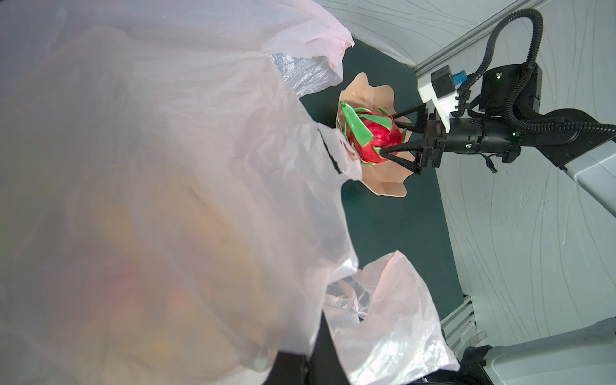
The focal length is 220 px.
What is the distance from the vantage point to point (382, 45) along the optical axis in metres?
0.63

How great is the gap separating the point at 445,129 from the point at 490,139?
6.8cm

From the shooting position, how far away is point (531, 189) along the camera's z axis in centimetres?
55.3

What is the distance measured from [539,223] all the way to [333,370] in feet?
2.48

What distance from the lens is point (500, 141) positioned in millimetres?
338

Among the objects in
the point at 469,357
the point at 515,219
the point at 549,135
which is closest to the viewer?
the point at 549,135

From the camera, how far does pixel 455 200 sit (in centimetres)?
68.1

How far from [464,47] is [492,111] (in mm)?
455

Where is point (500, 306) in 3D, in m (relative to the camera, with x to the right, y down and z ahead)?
(0.549, 0.313, 0.607)

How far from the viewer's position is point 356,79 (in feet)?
1.43

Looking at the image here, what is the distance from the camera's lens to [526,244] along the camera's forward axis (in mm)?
562

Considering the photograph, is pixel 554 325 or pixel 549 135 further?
pixel 554 325

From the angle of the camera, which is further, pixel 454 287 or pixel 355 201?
pixel 454 287

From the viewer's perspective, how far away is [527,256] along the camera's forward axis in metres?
0.56

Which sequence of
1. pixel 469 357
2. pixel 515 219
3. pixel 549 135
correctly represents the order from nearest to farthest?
pixel 549 135 < pixel 469 357 < pixel 515 219

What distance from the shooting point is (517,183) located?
0.57 m

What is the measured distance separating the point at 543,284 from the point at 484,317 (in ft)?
0.58

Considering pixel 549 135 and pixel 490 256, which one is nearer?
pixel 549 135

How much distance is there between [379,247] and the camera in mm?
470

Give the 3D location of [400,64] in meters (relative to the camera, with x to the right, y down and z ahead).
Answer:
(0.301, -0.367, 0.683)

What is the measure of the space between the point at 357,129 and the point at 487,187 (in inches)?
19.32

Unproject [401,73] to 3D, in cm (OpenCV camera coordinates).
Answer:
(30.3, -34.0, 67.9)

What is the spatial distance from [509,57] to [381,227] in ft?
1.88
